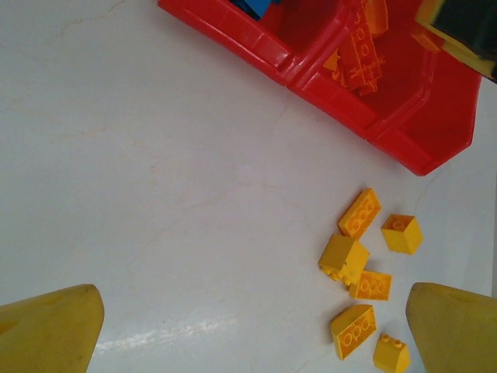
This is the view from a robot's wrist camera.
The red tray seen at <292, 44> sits 231 mm from the gripper's fingertips.
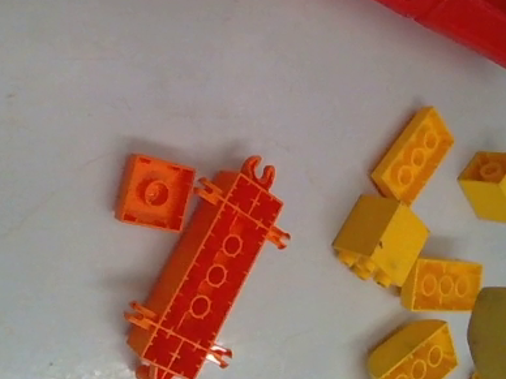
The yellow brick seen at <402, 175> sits 258 mm from the gripper's fingertips.
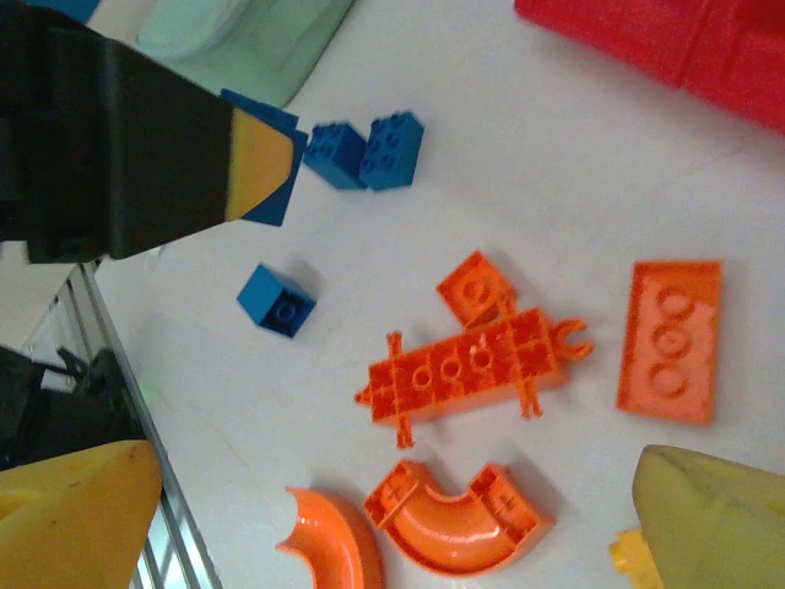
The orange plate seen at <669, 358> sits 143 mm from the gripper's fingertips.
